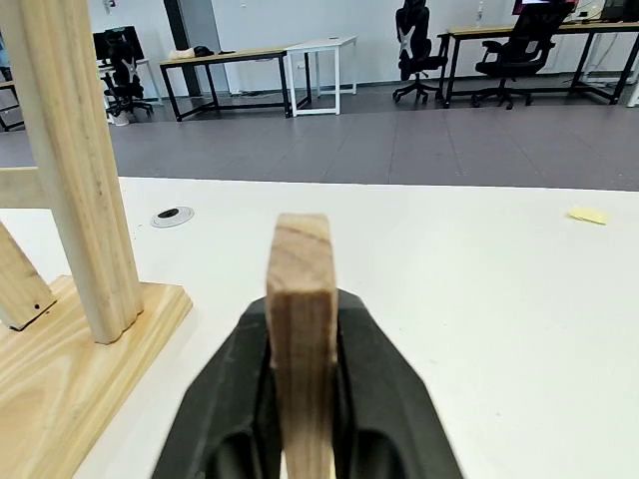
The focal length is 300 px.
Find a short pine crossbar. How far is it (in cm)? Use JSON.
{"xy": [299, 300], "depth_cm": 5.9}
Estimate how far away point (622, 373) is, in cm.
19.5
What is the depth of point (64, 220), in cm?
17.6
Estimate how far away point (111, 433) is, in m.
0.195
